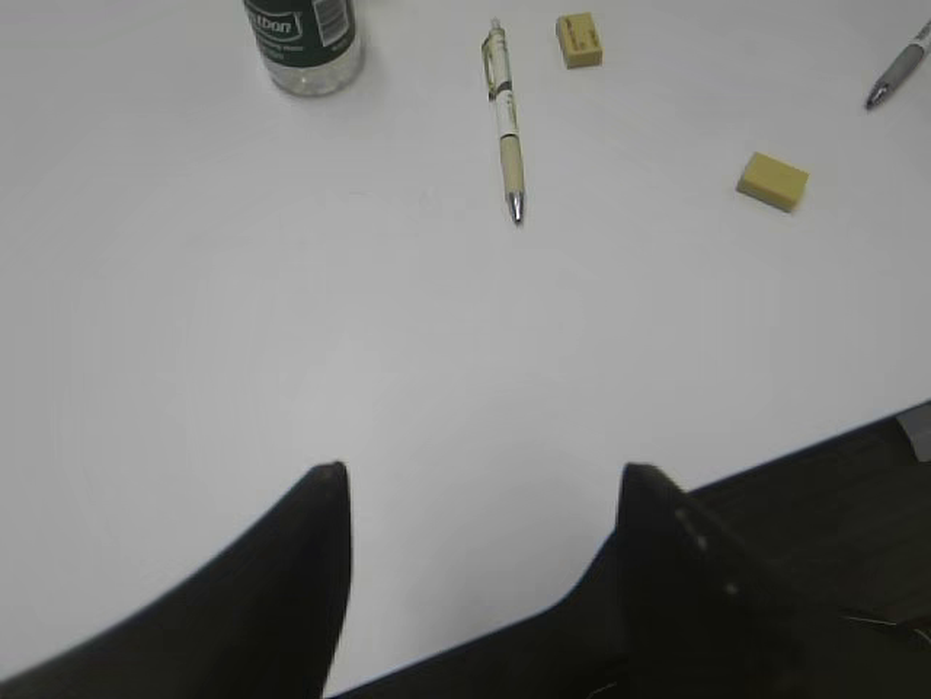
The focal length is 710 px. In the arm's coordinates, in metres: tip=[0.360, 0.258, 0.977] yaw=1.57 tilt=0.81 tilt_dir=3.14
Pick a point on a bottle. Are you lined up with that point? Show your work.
Bottle: at (309, 40)
Spot straight below the gripper: (468, 602)
Gap right in the picture: about -0.089 m
Gap up in the picture: about 0.280 m
Picture right, in the arm's axes = (cos(yaw), sin(yaw)) = (cos(1.57), sin(1.57)) = (0.001, 1.000)
Picture up, in the arm's axes = (-sin(yaw), cos(yaw)) = (-1.000, 0.001)
Move = gap right * picture right + gap up * picture up = -0.089 * (0.001, 1.000) + 0.280 * (-1.000, 0.001) = (-0.280, -0.089) m
Target = tip + move = (0.360, 0.258) + (-0.280, -0.089) = (0.080, 0.169) m
Length of the move = sqrt((-0.280)^2 + (-0.089)^2) = 0.294 m
Lined up (within 0.02 m)? 0.294 >= 0.02, so no
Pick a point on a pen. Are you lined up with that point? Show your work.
Pen: at (496, 47)
Spot straight below the gripper: (468, 602)
Gap right in the picture: about 0.014 m
Gap up in the picture: about 0.312 m
Picture right, in the arm's axes = (cos(yaw), sin(yaw)) = (cos(1.57), sin(1.57)) = (0.001, 1.000)
Picture up, in the arm's axes = (-sin(yaw), cos(yaw)) = (-1.000, 0.001)
Move = gap right * picture right + gap up * picture up = 0.014 * (0.001, 1.000) + 0.312 * (-1.000, 0.001) = (-0.312, 0.014) m
Target = tip + move = (0.360, 0.258) + (-0.312, 0.014) = (0.048, 0.272) m
Length of the move = sqrt((-0.312)^2 + 0.014^2) = 0.312 m
Lined up (within 0.02 m)? 0.312 >= 0.02, so no
